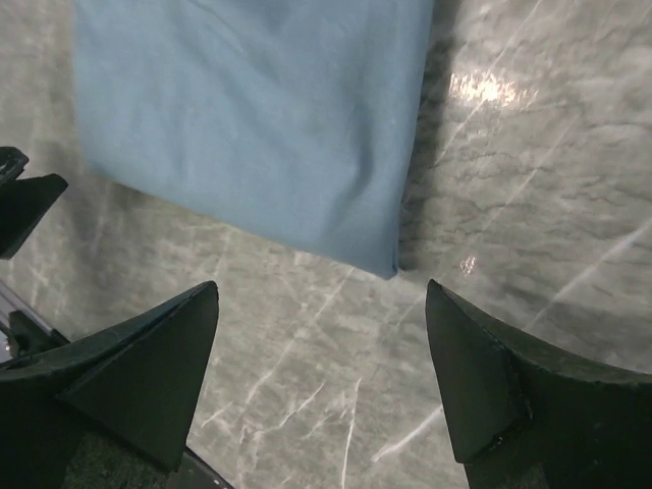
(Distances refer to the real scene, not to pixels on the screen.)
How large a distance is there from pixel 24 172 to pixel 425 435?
17.61 inches

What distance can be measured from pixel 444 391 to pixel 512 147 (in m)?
0.098

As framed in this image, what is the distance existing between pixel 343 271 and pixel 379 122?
0.081 meters

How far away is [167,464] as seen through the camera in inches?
4.10

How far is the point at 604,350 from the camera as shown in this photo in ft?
0.499

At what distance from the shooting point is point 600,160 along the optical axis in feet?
0.468

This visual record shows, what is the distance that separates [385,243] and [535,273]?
6.2cm

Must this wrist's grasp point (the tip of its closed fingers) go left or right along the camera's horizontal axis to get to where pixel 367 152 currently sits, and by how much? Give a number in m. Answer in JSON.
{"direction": "right", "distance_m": 0.019}

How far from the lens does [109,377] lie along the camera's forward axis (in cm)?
7.8

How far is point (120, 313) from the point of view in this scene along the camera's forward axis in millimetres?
348

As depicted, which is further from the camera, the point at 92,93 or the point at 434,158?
the point at 92,93

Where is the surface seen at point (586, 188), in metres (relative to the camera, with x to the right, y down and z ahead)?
(0.093, -0.020, 0.147)

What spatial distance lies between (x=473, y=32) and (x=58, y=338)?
480 mm

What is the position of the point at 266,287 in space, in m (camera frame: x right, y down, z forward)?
(-0.042, 0.028, 0.245)

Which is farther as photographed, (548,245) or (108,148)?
(108,148)

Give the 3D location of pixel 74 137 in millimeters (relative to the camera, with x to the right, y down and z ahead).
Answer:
(-221, -90, 338)

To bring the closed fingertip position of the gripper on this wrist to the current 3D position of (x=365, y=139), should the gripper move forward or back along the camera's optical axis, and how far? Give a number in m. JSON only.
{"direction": "forward", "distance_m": 0.019}

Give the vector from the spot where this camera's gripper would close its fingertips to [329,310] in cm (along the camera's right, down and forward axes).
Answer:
(0.3, 1.9, 7.2)

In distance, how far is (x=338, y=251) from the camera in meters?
0.185

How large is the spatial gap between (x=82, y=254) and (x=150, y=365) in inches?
13.12

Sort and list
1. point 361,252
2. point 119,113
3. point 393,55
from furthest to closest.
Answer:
point 119,113, point 361,252, point 393,55

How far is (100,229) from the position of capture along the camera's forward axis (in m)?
0.341

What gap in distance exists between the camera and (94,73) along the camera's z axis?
25.5cm

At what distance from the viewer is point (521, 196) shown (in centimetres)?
15.9

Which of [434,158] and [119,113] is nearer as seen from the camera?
[434,158]

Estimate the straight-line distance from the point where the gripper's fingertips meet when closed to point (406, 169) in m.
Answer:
0.065

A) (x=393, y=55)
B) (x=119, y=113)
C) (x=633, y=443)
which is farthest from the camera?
(x=119, y=113)
